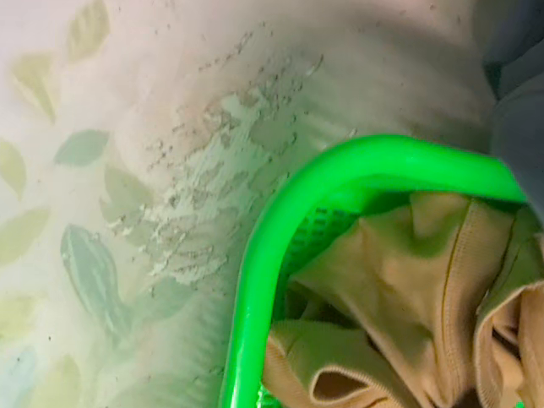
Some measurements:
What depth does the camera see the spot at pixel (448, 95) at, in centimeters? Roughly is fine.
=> approx. 35cm
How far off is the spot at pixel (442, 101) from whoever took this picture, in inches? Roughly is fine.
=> approx. 14in
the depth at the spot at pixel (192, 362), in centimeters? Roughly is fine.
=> approx. 34cm
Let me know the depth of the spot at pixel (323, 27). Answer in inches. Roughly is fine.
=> approx. 13in
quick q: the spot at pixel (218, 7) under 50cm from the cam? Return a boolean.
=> true
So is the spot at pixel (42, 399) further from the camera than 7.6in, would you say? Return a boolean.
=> true
